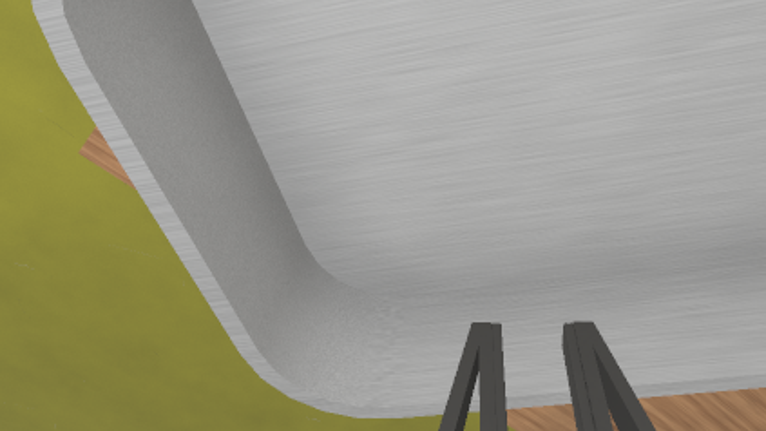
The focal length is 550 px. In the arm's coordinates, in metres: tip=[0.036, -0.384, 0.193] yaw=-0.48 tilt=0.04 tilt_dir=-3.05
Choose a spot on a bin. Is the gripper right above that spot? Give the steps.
Bin: pixel (513, 91)
Where the gripper would land: (514, 89)
Error right in the image ≈ 0.000 m
Error up in the image ≈ 0.000 m
Image right, in the arm's axes = (cos(yaw), sin(yaw)) = (cos(-0.48), sin(-0.48)) = (0.887, -0.462)
Image up, in the arm's axes = (-sin(yaw), cos(yaw)) = (0.462, 0.887)
Move = error right · image right + error up · image up = 0.000 · (0.887, -0.462) + 0.000 · (0.462, 0.887) = (0.000, 0.000) m
New position = tip + move = (0.036, -0.384) + (0.000, 0.000) = (0.036, -0.384) m
Distance to move = √(0.000² + 0.000²) = 0.000 m
Lined up (within 0.02 m)? 0.000 < 0.02, so yes
